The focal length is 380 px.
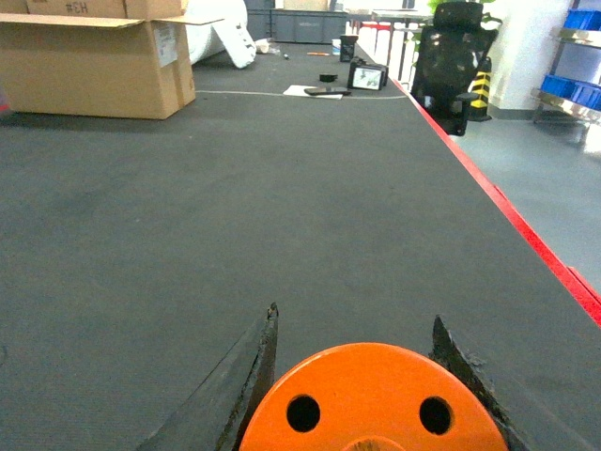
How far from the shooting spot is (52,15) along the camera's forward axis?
0.971 meters

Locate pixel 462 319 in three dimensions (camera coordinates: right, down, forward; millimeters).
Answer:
(183, 102, 445)

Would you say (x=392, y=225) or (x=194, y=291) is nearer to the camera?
(x=194, y=291)

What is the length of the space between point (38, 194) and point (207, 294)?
0.448 meters

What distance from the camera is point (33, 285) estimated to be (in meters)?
0.472

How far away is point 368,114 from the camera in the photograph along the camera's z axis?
1.191 metres

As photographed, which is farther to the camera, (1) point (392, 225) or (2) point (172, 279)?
(1) point (392, 225)

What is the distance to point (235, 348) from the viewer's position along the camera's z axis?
0.356ft

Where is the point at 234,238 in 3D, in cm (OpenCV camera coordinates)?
(-11.2, 0.7, 57.7)

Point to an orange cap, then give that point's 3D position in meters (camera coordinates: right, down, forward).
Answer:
(376, 399), at (0.012, 0.029, 0.065)

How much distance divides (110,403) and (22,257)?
30.6cm

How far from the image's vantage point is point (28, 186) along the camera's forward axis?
70.7 cm

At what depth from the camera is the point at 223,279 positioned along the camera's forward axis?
0.491m

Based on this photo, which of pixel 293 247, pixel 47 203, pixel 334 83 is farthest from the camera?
pixel 334 83

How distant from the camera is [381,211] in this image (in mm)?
666

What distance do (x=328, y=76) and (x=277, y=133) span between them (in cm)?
73.6

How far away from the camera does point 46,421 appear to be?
325mm

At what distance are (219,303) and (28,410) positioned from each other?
198 mm
